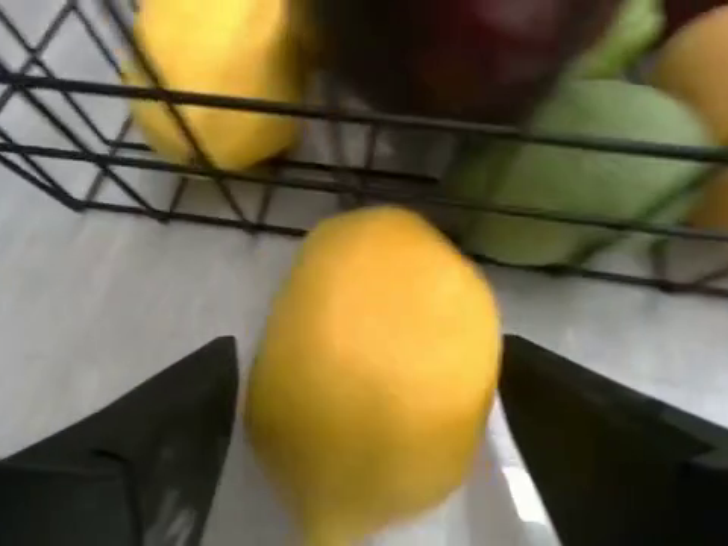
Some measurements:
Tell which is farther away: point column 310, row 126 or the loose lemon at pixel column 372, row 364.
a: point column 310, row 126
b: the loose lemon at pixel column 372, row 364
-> a
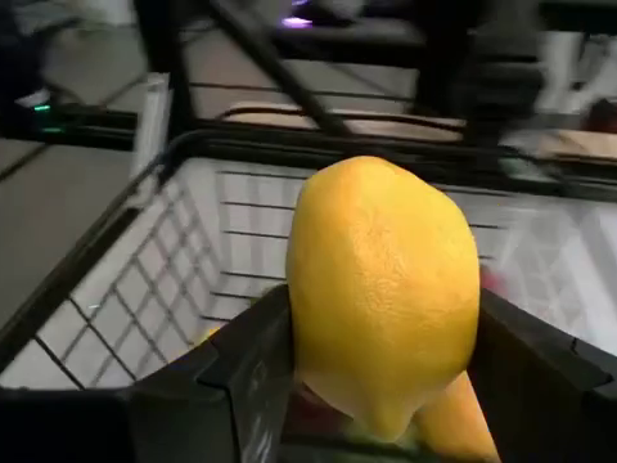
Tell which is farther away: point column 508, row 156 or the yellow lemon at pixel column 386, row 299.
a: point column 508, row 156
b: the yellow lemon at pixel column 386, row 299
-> a
